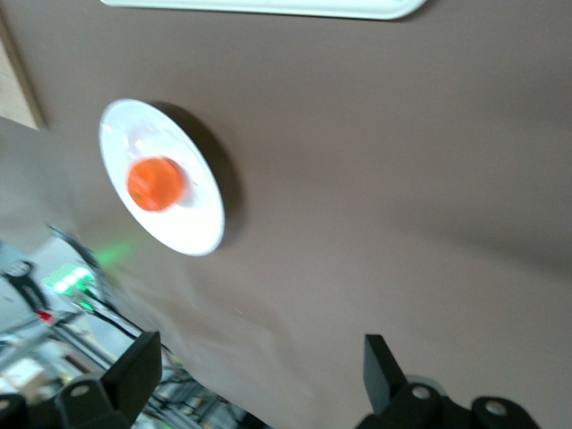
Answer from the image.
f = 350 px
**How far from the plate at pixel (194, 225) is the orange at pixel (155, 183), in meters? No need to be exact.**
about 0.09 meters

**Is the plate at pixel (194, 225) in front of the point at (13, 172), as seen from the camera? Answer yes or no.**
yes

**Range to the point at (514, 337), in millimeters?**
about 324 millimeters

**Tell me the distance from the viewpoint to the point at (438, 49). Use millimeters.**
about 245 millimeters

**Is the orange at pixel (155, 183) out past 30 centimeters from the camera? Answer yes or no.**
yes

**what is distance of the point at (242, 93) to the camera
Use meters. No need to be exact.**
about 0.35 meters

